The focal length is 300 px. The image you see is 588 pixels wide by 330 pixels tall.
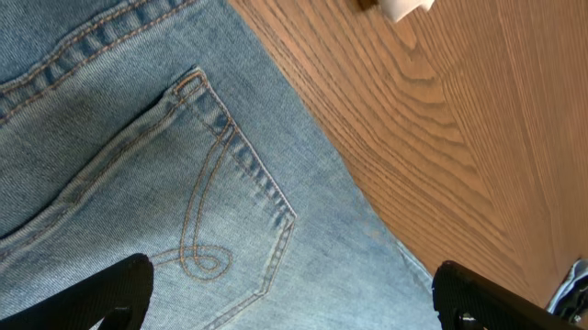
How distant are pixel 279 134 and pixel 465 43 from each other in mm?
183

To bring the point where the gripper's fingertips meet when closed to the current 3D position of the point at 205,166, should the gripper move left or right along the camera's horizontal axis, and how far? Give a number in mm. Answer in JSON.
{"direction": "left", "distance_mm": 49}

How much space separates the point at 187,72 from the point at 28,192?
8.7cm

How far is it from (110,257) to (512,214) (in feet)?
1.60

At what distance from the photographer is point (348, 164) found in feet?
0.73

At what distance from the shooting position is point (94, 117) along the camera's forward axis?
0.13m

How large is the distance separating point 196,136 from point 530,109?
15.01 inches

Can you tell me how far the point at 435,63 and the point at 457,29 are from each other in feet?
0.11

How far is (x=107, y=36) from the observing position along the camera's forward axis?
0.407 ft

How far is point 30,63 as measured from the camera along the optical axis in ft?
0.38

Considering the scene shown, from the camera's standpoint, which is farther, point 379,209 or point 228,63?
point 379,209

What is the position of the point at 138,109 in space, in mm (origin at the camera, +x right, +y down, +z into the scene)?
(-73, -27, 139)

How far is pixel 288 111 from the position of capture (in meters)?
0.18

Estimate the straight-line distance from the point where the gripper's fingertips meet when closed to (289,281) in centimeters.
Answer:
14.7

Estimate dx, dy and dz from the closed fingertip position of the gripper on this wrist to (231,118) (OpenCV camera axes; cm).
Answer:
(-3.4, -6.0, 7.0)

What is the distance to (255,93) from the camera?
167mm

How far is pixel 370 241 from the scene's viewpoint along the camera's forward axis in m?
0.27

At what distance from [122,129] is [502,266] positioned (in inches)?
21.92

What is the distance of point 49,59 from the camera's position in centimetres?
11.7

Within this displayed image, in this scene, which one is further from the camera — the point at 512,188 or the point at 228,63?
the point at 512,188

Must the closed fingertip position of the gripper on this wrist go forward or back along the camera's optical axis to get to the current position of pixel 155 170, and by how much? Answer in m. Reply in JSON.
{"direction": "forward", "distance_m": 0.057}

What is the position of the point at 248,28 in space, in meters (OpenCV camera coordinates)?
(-0.024, -0.071, 0.154)

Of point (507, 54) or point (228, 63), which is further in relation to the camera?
point (507, 54)

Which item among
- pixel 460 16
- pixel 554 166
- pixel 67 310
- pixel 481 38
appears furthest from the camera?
pixel 554 166

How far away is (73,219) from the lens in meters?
0.14

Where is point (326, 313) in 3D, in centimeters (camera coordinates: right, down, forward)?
(2.9, 13.4, 27.0)

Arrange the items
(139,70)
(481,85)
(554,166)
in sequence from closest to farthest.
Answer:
(139,70) → (481,85) → (554,166)
